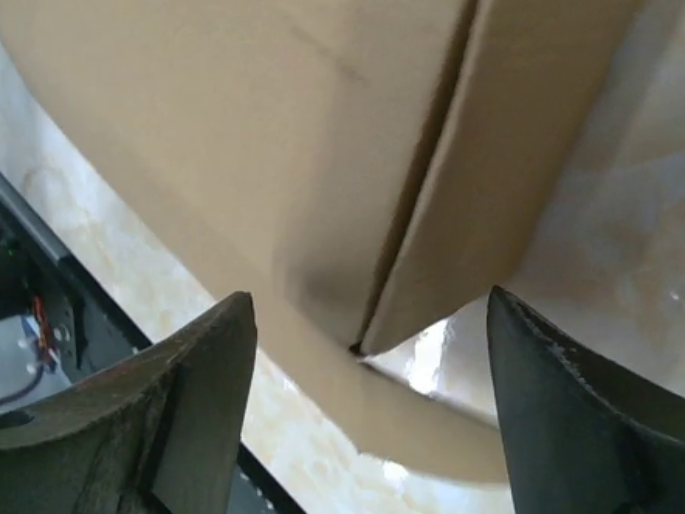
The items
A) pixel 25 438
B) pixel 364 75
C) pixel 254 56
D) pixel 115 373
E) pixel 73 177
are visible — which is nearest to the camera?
pixel 25 438

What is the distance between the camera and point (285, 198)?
14.9cm

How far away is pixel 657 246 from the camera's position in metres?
0.147

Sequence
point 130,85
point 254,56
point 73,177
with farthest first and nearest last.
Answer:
1. point 73,177
2. point 130,85
3. point 254,56

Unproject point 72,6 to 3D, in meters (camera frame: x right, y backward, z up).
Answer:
(-0.090, -0.204, 0.084)

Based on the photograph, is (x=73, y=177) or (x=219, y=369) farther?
(x=73, y=177)

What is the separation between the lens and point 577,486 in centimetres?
8.6

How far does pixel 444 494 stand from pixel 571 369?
0.158 meters

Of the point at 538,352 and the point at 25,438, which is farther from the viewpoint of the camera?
the point at 538,352

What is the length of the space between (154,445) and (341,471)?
21.1cm

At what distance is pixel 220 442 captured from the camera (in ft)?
0.396

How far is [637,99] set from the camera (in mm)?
140

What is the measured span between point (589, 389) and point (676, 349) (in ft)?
0.268

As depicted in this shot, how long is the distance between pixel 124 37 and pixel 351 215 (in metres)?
0.103

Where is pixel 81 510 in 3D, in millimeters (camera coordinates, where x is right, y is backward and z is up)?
(-27, -66, -26)

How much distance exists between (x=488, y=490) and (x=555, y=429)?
13.4 centimetres

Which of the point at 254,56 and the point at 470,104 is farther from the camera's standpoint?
the point at 254,56

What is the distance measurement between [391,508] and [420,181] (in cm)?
18.7

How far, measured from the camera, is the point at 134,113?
7.72 inches

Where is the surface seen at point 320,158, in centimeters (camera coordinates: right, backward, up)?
(-0.5, -13.5, 2.2)

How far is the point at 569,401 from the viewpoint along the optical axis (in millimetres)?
88

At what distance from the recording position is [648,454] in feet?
0.206

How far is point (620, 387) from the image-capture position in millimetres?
87
